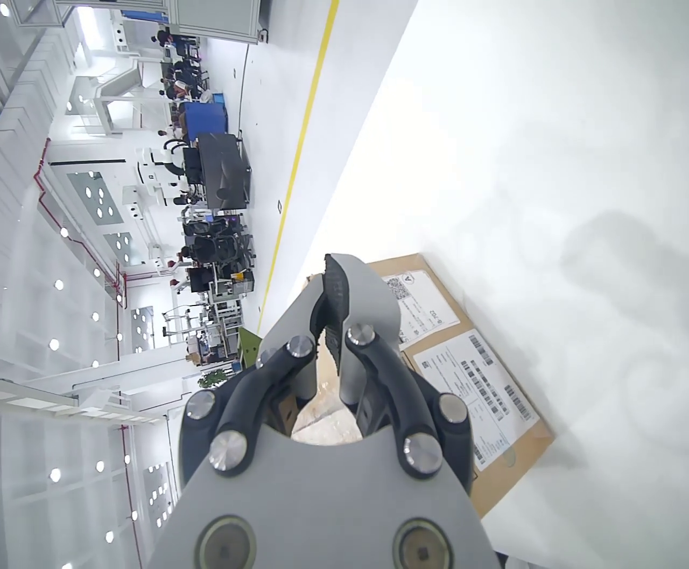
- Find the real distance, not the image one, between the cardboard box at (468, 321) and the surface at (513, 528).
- About 26.3 centimeters.
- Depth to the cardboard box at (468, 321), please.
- About 27.9 centimeters.
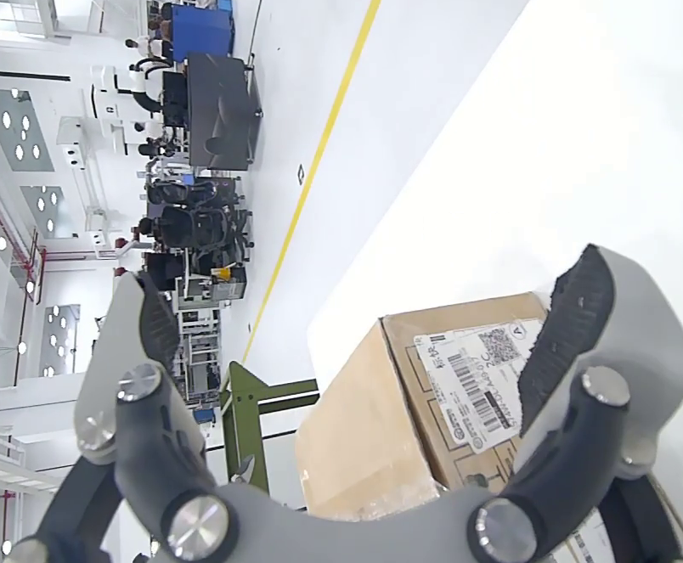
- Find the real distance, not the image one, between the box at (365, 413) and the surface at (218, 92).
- About 382.9 centimeters.
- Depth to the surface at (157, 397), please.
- About 8.2 centimeters.
